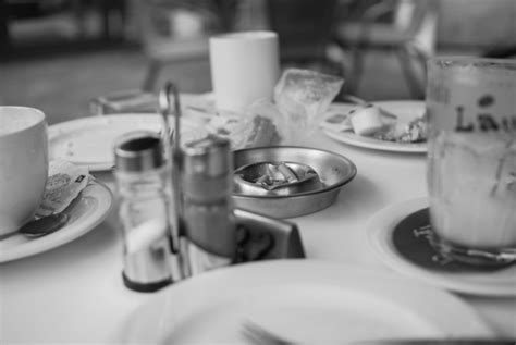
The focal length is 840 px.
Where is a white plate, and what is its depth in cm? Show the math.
Pixel: (299, 306)
Opposite edges: (126, 322), (466, 306)
Size in pixels = sqrt((466 - 126)**2 + (322 - 306)**2) = 340 px
Real size ~ 20.9 cm
Distance from the camera = focal length * real size / size in pixels = 840 * 20.9 / 340 = 51.6 cm
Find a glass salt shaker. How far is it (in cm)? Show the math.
Pixel: (144, 211)
Opposite edges: (138, 132), (149, 291)
Size in pixels = sqrt((149 - 138)**2 + (291 - 132)**2) = 159 px
Real size ~ 10.4 cm
Distance from the camera = focal length * real size / size in pixels = 840 * 10.4 / 159 = 54.9 cm
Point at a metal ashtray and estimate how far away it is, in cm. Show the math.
Pixel: (293, 193)
Opposite edges: (234, 183), (354, 176)
Size in pixels = sqrt((354 - 234)**2 + (183 - 176)**2) = 120 px
Real size ~ 9.9 cm
Distance from the camera = focal length * real size / size in pixels = 840 * 9.9 / 120 = 69.3 cm
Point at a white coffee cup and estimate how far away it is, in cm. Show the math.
Pixel: (244, 68)
Opposite edges: (225, 109), (259, 32)
Size in pixels = sqrt((259 - 225)**2 + (109 - 32)**2) = 84 px
Real size ~ 9.5 cm
Distance from the camera = focal length * real size / size in pixels = 840 * 9.5 / 84 = 95.0 cm
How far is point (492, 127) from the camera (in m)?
0.545
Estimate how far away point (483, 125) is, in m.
0.546
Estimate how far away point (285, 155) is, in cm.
76.1
